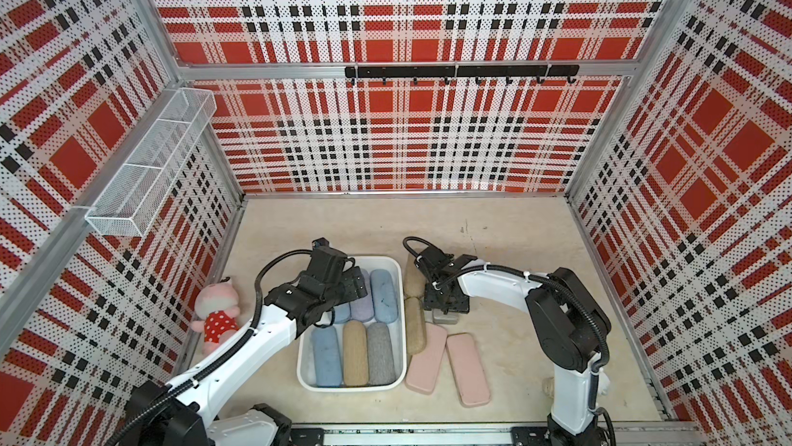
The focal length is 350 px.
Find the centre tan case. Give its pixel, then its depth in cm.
(355, 354), 84.4 cm
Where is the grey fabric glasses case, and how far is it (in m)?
(381, 371), 0.818 m
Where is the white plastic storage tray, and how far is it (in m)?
(397, 265), 0.965 m
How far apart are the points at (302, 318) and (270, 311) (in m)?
0.052
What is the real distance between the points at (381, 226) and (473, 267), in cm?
51.0
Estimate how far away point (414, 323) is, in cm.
87.4
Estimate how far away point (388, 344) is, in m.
0.870
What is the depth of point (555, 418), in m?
0.651
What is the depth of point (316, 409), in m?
0.810
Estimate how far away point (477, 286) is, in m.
0.654
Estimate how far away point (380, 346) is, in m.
0.854
